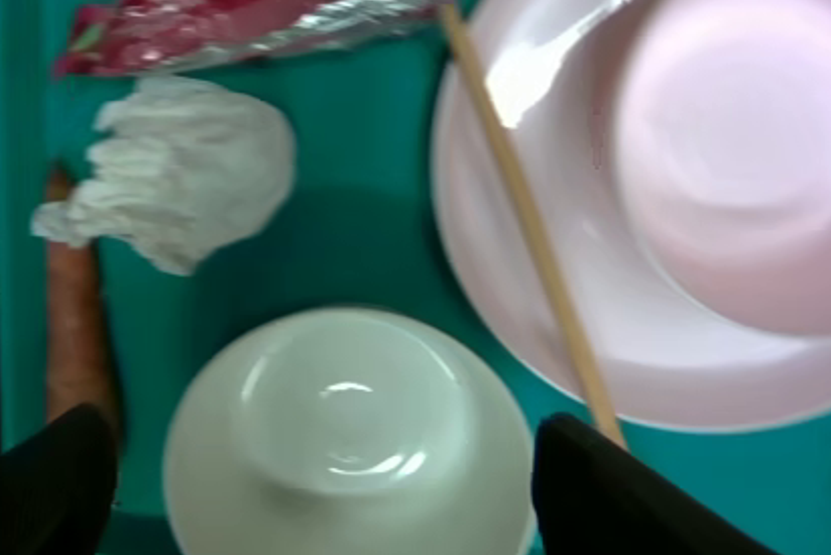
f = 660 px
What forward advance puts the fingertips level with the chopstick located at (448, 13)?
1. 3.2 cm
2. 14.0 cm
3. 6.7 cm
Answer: 2
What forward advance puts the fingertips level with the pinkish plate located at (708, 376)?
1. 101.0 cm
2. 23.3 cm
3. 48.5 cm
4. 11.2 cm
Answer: 4
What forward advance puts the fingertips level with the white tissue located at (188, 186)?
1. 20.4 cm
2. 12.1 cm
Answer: 2
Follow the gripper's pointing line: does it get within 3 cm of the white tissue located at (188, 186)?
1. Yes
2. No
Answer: 2
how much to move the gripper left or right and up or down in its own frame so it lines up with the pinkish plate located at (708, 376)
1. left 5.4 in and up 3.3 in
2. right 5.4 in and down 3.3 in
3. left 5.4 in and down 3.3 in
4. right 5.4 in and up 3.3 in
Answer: 2
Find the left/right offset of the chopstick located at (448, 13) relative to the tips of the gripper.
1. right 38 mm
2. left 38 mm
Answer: 1
